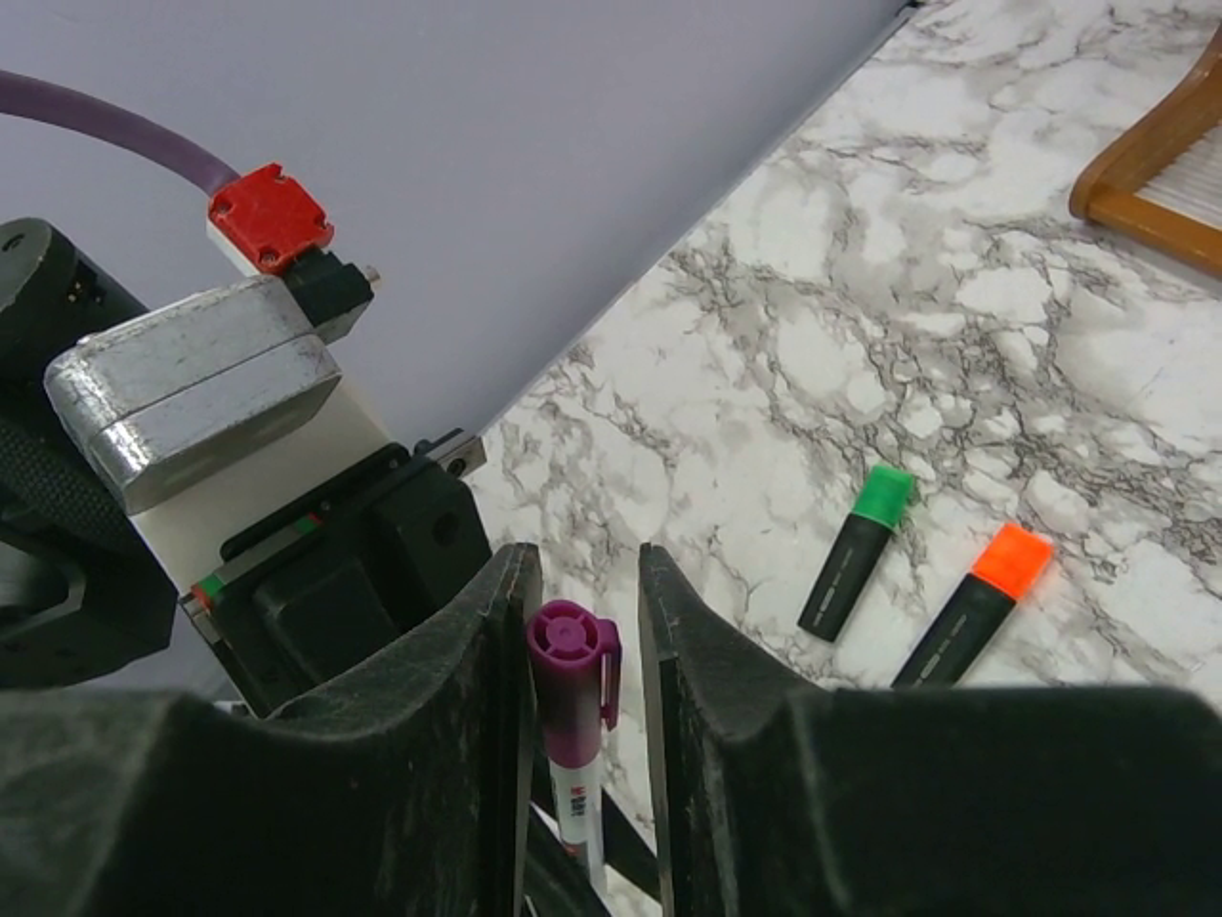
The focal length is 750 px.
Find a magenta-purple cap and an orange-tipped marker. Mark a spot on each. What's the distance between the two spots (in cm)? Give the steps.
Magenta-purple cap: pixel (575, 648), depth ≈ 11.7 cm
Orange-tipped marker: pixel (1016, 554), depth ≈ 37.9 cm
Difference in the image plane ≈ 21.1 cm
Depth difference = 37.9 − 11.7 = 26.2 cm
Straight-line distance = √(difference in the image plane² + depth difference²) = √(21.1² + 26.2²) = 33.6 cm
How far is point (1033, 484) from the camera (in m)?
0.405
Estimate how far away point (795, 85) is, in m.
0.680
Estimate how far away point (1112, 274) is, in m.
0.436
